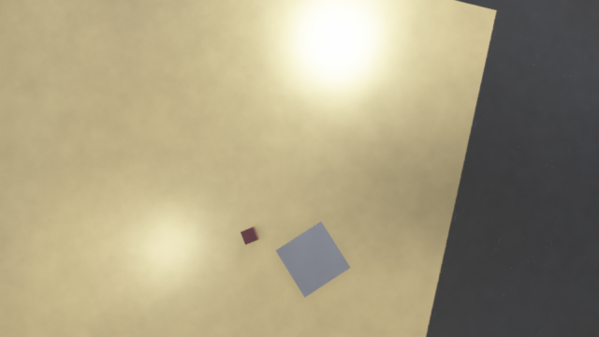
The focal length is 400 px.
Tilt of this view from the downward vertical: 6 deg
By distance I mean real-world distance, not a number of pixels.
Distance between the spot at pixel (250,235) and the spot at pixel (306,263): 4.9 in
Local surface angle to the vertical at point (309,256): 90 deg
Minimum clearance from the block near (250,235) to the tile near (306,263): 1.6 in
